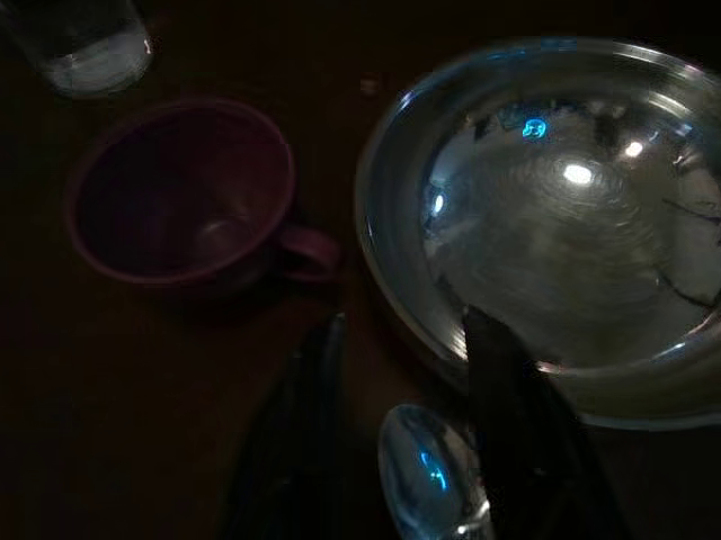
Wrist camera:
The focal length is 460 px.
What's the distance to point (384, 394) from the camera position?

211 mm

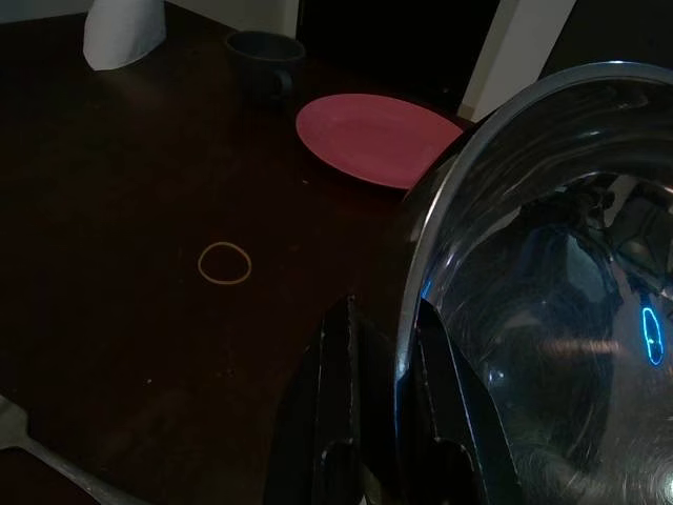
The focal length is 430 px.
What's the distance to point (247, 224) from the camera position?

372 mm

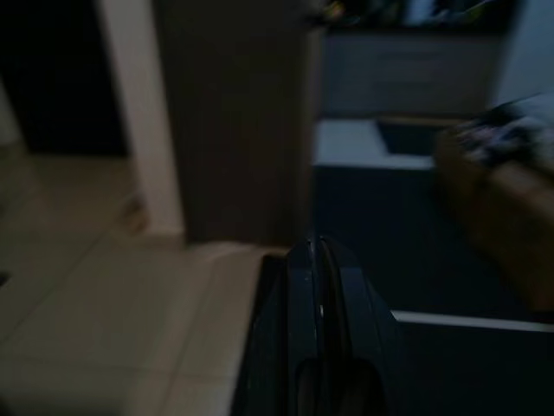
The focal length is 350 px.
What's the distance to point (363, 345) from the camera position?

69 mm

